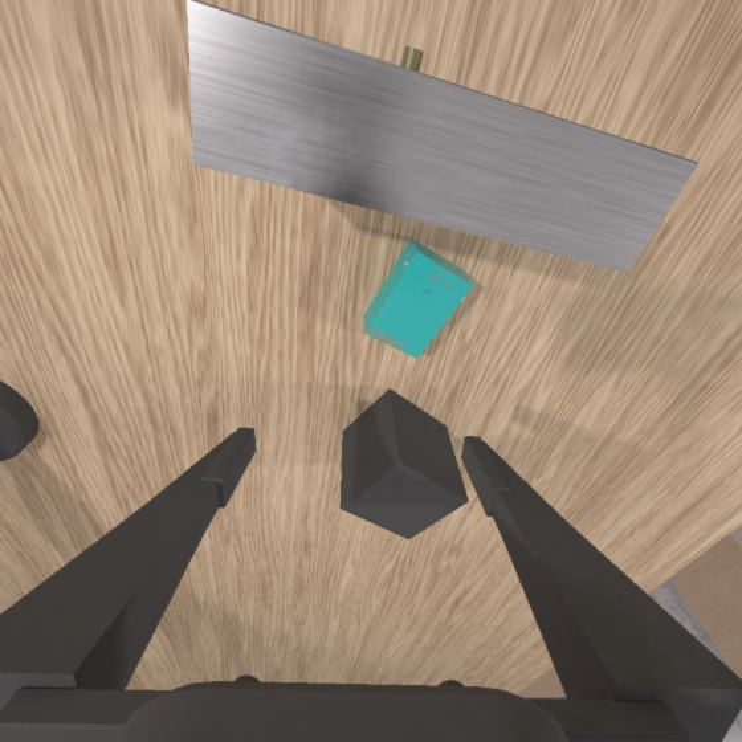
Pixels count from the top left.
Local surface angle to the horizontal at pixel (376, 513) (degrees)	0 degrees
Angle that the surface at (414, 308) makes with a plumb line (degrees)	90 degrees
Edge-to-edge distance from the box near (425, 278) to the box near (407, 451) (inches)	2 in
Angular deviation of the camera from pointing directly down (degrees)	35 degrees
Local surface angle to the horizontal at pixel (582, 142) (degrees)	0 degrees
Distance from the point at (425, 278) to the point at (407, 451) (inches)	5 in
